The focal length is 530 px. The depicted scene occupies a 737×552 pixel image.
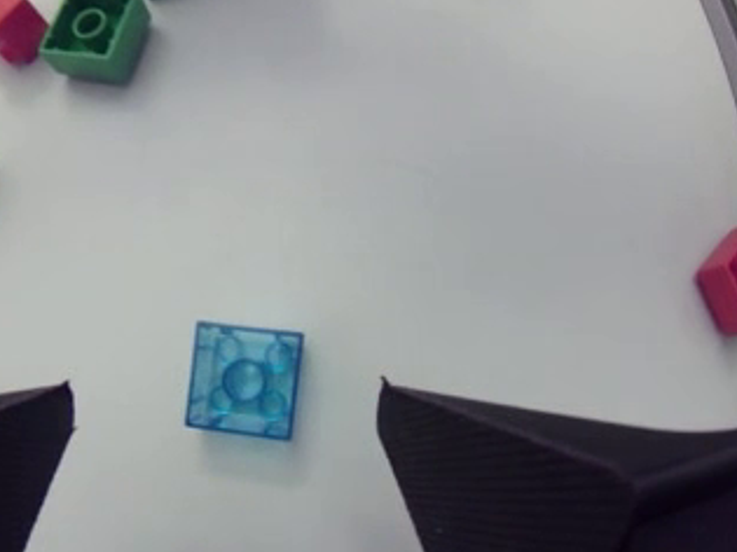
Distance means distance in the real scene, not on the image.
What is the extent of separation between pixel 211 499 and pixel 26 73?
7.26 inches

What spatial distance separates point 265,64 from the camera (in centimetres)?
18.4

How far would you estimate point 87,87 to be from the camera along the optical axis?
17.6 centimetres

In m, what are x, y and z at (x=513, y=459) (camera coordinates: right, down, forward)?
(0.021, 0.025, 0.070)

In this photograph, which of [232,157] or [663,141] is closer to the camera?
[232,157]

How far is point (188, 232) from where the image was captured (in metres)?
0.17

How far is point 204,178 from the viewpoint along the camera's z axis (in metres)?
0.18

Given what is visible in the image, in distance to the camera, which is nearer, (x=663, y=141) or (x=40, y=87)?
(x=40, y=87)

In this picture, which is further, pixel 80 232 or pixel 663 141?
pixel 663 141

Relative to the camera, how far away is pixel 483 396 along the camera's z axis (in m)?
0.18

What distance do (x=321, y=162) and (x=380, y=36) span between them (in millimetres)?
58

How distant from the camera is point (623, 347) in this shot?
184 millimetres

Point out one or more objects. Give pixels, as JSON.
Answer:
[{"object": "clear blue brick", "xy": [246, 380]}]

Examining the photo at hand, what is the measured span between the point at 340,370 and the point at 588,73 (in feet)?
0.51

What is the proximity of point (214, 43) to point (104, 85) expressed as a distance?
46mm

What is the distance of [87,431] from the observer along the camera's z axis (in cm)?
15.9

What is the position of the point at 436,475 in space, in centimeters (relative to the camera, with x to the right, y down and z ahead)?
(1.4, 3.6, 9.1)

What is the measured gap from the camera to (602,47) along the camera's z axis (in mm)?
201
